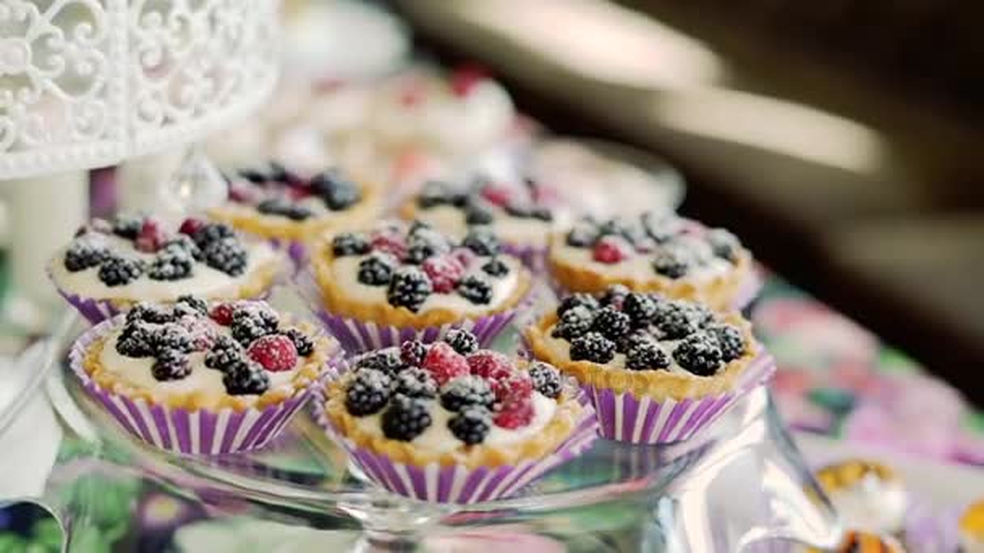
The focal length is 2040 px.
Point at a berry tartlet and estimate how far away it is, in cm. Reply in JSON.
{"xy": [455, 417], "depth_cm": 55.5}
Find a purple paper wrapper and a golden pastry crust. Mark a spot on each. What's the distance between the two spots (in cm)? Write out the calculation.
Purple paper wrapper: at (460, 476), depth ≈ 55.2 cm
Golden pastry crust: at (462, 453), depth ≈ 55.0 cm
Difference across the image ≈ 0.6 cm
Depth difference = 55.2 − 55.0 = 0.2 cm
Total distance = √(difference across the image² + depth difference²) = √(0.6² + 0.2²) = 0.6 cm
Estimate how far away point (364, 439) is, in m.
0.556
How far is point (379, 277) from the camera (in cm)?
65.3
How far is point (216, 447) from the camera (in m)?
0.585
